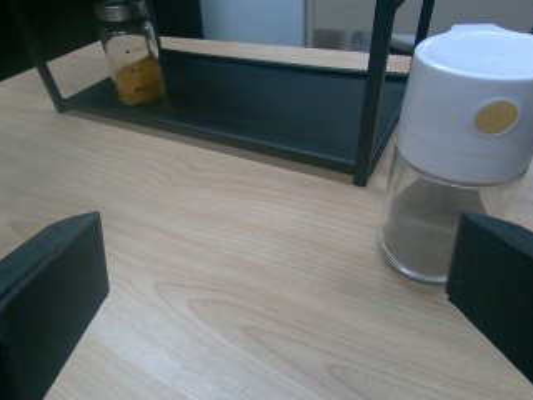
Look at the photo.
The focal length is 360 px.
**Question:** I'd like the distance from the camera to the white-capped shaker.
**Answer:** Roughly 5.4 in.

**Question:** How far does the white-capped shaker extend at its longest?
**Answer:** About 4.7 in.

